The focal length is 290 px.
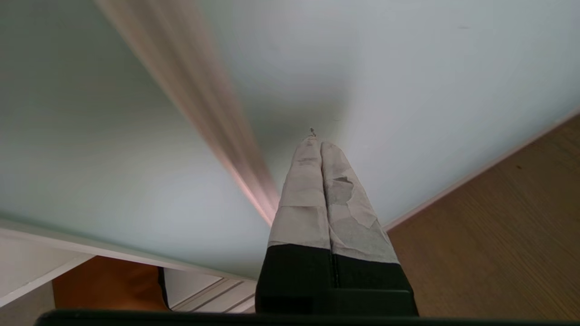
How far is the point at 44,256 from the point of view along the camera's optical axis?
28.1 centimetres

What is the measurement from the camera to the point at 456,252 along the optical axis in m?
0.817

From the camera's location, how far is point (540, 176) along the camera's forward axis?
897 millimetres

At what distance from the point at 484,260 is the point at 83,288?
1.004 metres

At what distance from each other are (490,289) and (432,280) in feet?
0.516

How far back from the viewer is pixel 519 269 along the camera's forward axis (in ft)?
2.623

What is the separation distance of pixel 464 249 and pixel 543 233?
0.246 meters

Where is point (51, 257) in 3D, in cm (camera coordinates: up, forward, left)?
(-9.1, 28.1, 23.4)

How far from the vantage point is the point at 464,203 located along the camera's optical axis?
2.870 ft

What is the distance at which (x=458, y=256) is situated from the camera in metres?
0.812

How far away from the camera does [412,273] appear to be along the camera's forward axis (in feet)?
2.605

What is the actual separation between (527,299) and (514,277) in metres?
0.057

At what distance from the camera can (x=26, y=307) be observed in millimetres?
609

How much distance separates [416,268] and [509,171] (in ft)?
1.463

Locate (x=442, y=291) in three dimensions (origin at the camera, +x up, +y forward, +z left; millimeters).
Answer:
(-340, 772, -404)

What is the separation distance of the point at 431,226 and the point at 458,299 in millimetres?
199

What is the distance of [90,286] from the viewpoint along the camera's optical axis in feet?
2.015

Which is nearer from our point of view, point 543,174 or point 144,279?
point 144,279

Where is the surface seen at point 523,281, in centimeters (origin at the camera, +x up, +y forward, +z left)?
(-32.1, 78.7, -63.5)
